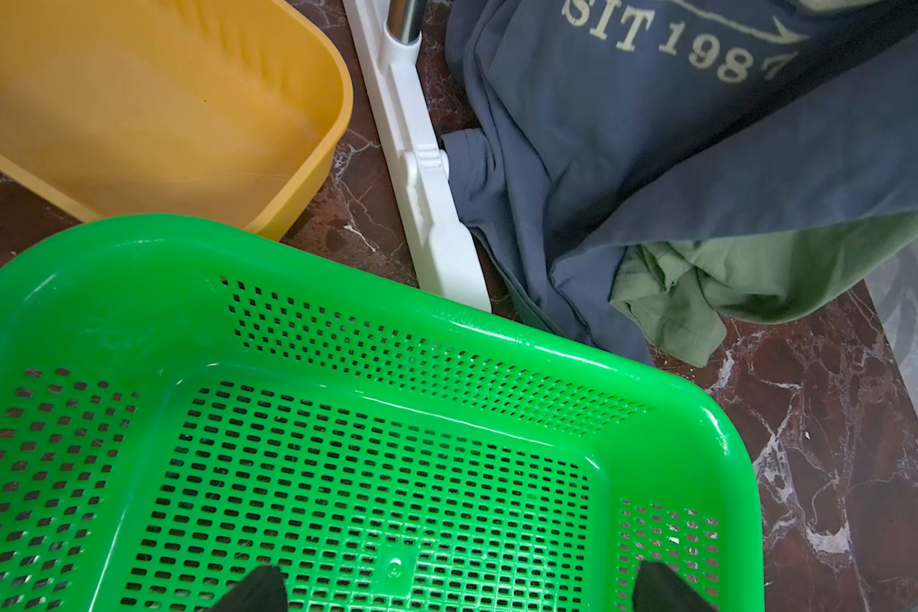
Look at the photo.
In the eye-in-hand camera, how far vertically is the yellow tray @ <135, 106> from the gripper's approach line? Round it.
Move 4 in up.
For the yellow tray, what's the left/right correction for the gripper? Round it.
Just about 8 in left.
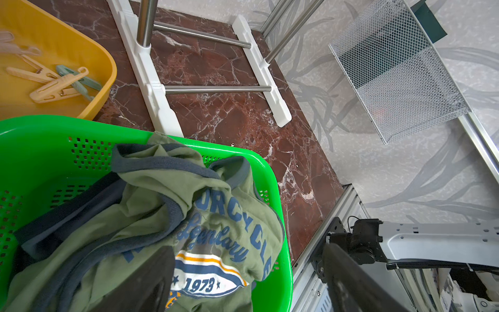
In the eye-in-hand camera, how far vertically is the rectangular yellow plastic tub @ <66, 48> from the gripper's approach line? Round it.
Move 4 in up.
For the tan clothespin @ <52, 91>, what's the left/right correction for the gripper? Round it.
Just about 11 in left.
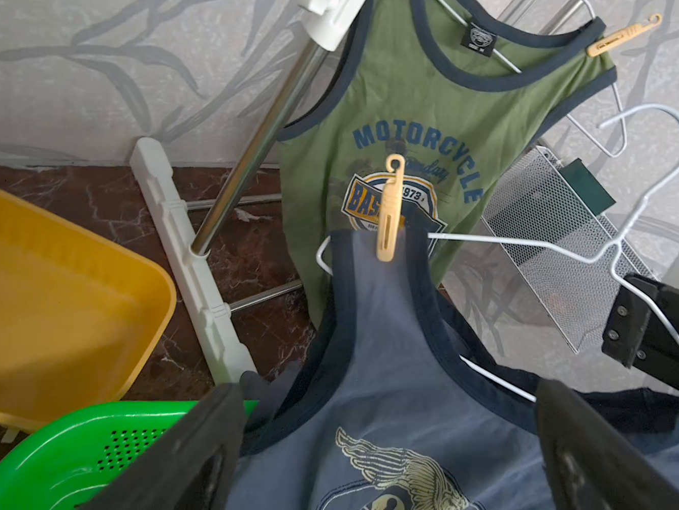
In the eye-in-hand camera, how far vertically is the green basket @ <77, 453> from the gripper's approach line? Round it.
Move 8 in down.
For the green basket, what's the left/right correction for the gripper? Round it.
Just about 10 in left.
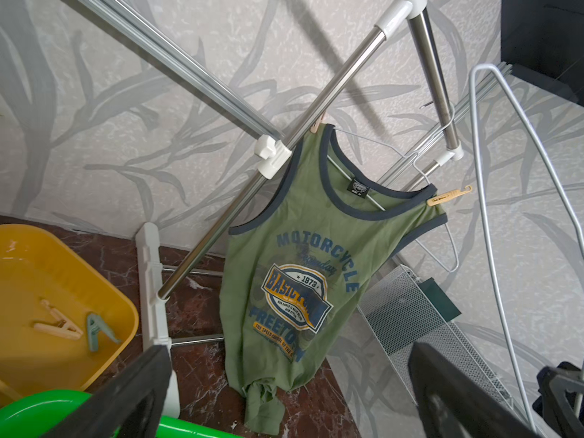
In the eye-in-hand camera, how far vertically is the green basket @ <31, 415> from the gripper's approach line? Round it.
Move 8 in down.
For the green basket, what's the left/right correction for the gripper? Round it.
Just about 10 in left.
